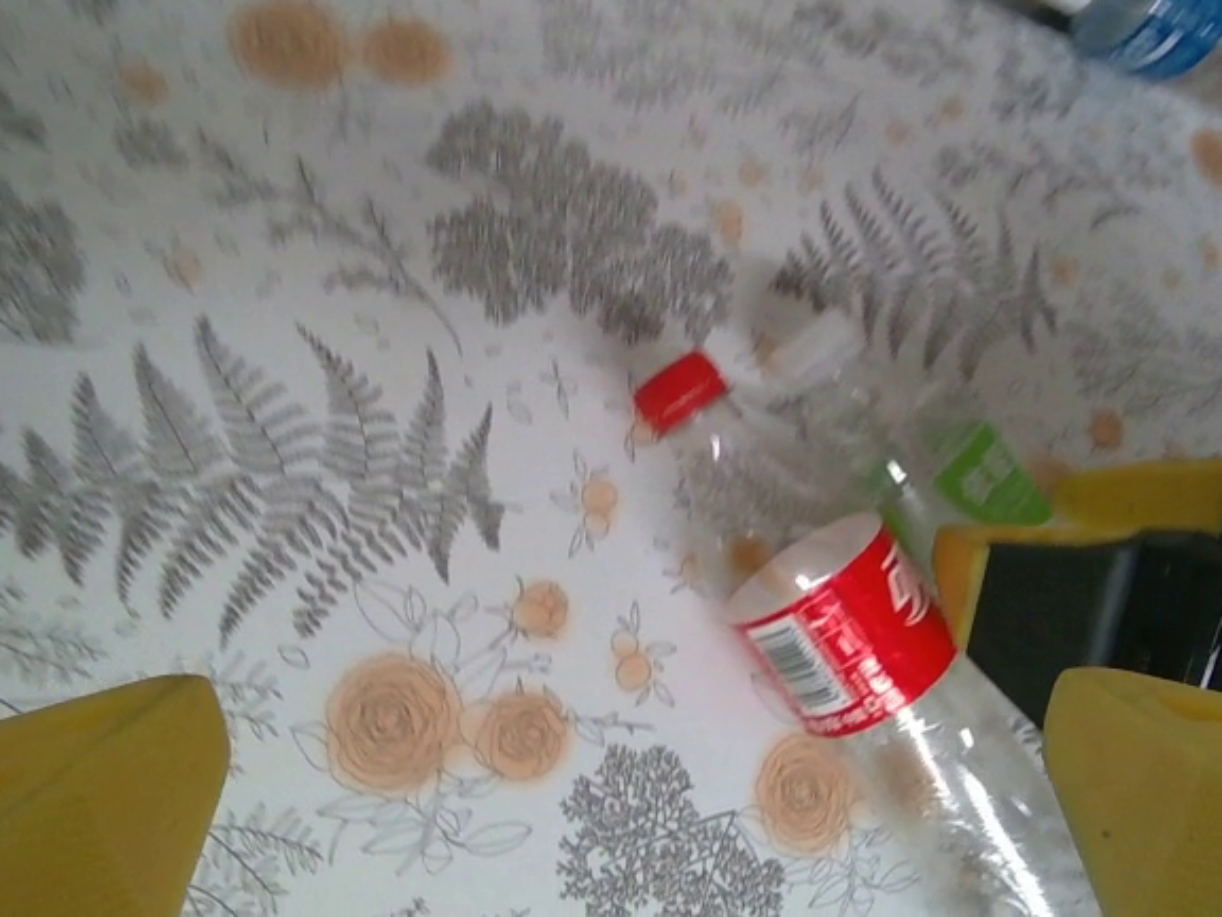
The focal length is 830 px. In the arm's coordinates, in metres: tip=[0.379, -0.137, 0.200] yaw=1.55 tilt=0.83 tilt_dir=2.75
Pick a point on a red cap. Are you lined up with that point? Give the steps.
Red cap: at (688, 385)
Going straight down, the gripper lands at: (413, 686)
Gap right in the picture: about 0.075 m
Gap up in the picture: about 0.091 m
Picture right, in the arm's axes = (cos(yaw), sin(yaw)) = (cos(1.55), sin(1.55)) = (0.021, 1.000)
Picture up, in the arm's axes = (-sin(yaw), cos(yaw)) = (-1.000, 0.021)
Move = gap right * picture right + gap up * picture up = 0.075 * (0.021, 1.000) + 0.091 * (-1.000, 0.021) = (-0.089, 0.077) m
Goal = tip + move = (0.379, -0.137) + (-0.089, 0.077) = (0.290, -0.060) m
Distance to move = sqrt((-0.089)^2 + 0.077^2) = 0.118 m
Lined up (within 0.02 m)? 0.118 >= 0.02, so no
